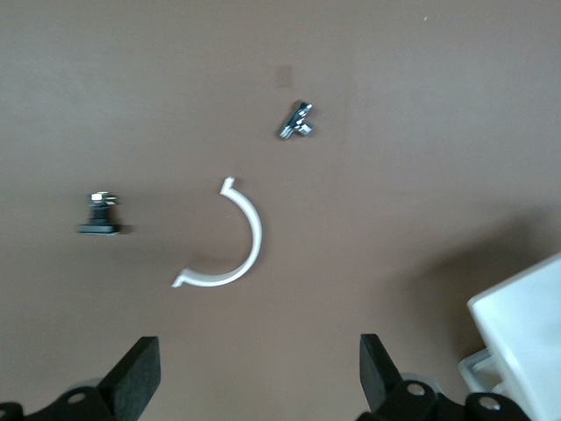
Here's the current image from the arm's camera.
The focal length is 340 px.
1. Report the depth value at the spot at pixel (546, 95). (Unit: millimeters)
Somewhere near 499mm.
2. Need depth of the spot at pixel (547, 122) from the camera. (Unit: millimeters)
The camera is 508mm from the spot at pixel (547, 122).
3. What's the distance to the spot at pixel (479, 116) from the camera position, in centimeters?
Maybe 50.5cm.
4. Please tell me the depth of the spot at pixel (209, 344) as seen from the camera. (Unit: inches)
22.8in, roughly.
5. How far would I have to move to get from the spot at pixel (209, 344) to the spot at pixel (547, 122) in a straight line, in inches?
It comes to 25.2in.
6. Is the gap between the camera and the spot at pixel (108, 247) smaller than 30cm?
no
